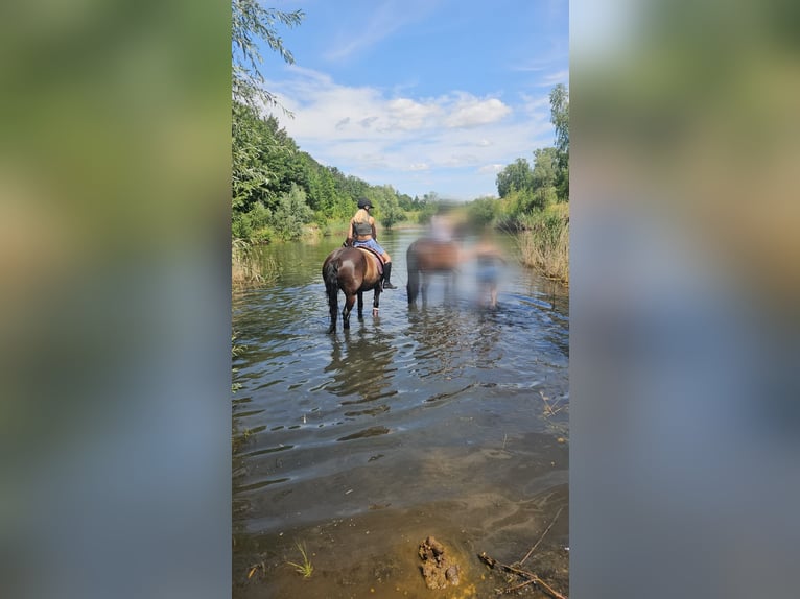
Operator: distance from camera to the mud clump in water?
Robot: about 2.62 meters
